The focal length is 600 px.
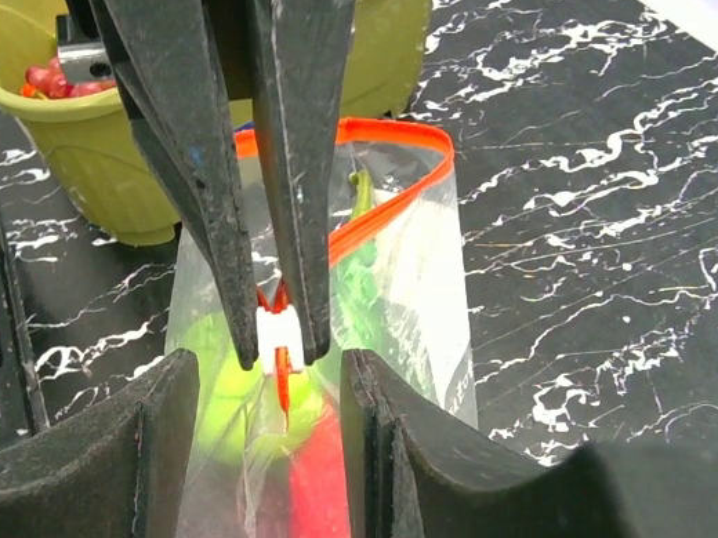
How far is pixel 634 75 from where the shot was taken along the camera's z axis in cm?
61.8

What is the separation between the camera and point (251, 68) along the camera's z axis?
0.421 ft

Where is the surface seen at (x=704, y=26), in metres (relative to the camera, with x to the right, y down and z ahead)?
(0.351, -0.247, 0.654)

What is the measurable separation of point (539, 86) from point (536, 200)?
15.3 cm

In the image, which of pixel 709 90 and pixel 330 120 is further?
pixel 709 90

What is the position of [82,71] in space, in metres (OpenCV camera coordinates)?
(-0.074, -0.053, 0.155)

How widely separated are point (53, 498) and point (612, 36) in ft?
2.348

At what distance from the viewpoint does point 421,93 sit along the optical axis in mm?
609

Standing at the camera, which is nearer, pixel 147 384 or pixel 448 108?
pixel 147 384

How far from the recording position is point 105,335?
0.448 metres

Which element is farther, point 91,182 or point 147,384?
point 91,182

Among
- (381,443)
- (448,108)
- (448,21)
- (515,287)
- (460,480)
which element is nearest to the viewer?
(460,480)

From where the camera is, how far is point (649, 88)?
607 mm

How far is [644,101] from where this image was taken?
1.956ft

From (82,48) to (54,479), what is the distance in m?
0.125

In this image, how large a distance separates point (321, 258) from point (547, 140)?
487 millimetres

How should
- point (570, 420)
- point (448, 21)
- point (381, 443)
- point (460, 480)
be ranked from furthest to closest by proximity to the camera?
point (448, 21)
point (570, 420)
point (381, 443)
point (460, 480)

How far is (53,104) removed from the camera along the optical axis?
34.7 centimetres

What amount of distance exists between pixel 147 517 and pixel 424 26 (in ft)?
1.614

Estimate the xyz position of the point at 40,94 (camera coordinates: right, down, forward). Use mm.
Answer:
(-268, -147, 482)

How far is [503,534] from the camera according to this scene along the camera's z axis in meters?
0.049

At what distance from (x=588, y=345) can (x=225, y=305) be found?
36.9 cm

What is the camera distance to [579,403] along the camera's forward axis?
1.367ft
